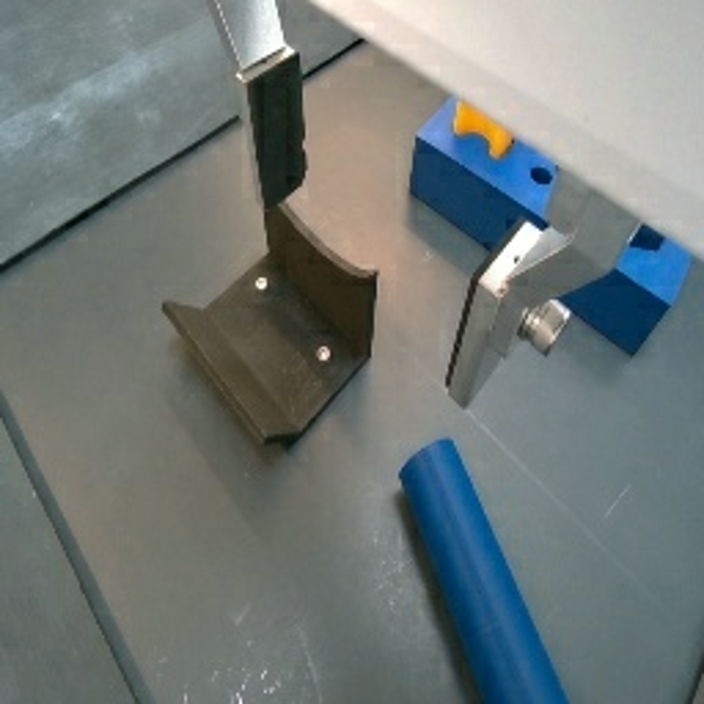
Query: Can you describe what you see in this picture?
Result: Two metal gripper fingers reach over a grey surface that holds a dark bracket-like holder, a blue cylinder, and a blue block with holes and a yellow-orange piece on it.
Query: How much more depth does the surface at column 111, row 254 have than the surface at column 361, row 328, in millimeters? Use a full sentence.
Result: The surface at column 111, row 254 sits deeper in the scene than the surface at column 361, row 328, by 68 millimetres.
Query: If I'm looking through this camera, how far away is the fixture seen at column 279, row 345, in millimeters? Use a full sentence.
Result: The fixture seen at column 279, row 345 sits 339 millimetres from the camera.
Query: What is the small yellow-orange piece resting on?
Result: It is on the blue block.
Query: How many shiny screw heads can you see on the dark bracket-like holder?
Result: There are two screw heads on it.
